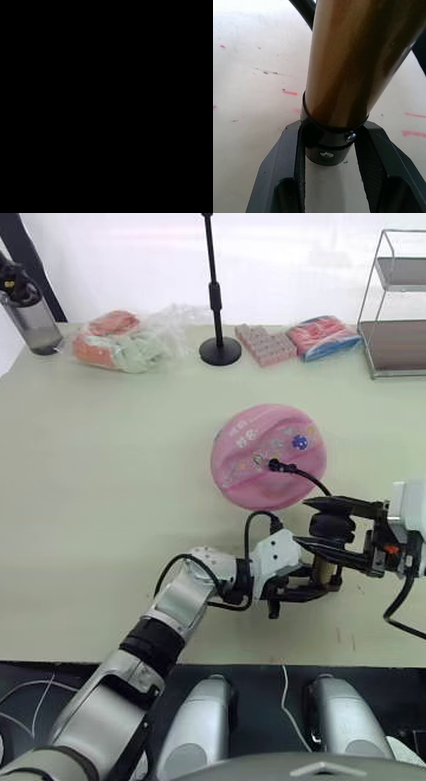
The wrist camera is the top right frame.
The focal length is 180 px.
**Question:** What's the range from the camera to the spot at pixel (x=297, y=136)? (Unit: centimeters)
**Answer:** 7

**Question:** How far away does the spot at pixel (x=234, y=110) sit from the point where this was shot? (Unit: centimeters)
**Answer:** 11

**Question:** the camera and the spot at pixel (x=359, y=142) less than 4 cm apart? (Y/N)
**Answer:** N

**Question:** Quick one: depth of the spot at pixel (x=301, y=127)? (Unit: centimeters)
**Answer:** 8

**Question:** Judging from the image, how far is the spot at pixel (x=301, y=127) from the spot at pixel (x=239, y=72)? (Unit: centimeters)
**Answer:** 9

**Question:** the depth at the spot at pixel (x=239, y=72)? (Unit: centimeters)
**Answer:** 14

